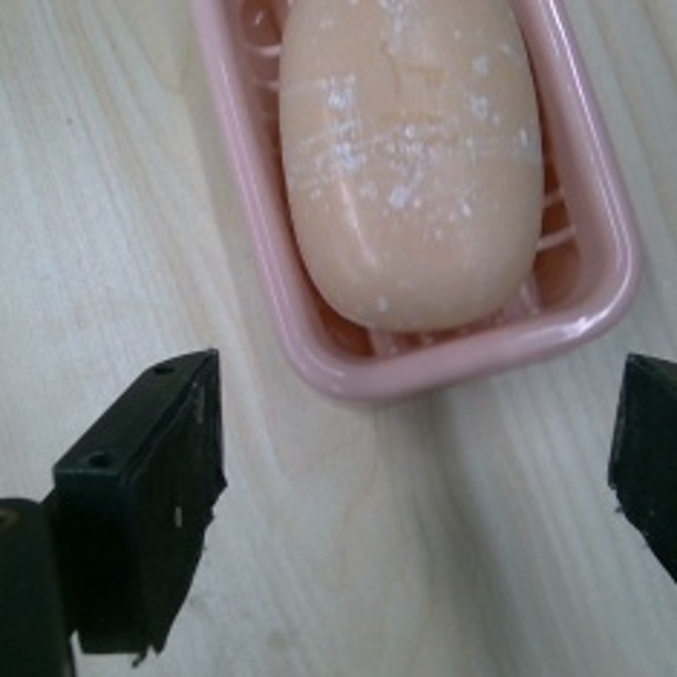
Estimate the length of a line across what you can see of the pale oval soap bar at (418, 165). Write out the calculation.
Real size ≈ 5.5 cm
Opposite edges: (286, 165), (540, 165)
Size in pixels = 540 - 286 = 254 px
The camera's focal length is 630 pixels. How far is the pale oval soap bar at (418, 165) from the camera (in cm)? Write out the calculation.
Depth = focal length × real size / size in pixels = 630 × 5.5 / 254 = 13.6 cm
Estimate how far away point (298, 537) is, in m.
0.168
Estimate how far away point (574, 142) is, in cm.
14.6
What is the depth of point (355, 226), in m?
0.132
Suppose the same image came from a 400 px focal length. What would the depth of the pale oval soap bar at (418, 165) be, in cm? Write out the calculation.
Depth = focal length × real size / size in pixels = 400 × 5.5 / 254 = 8.7 cm
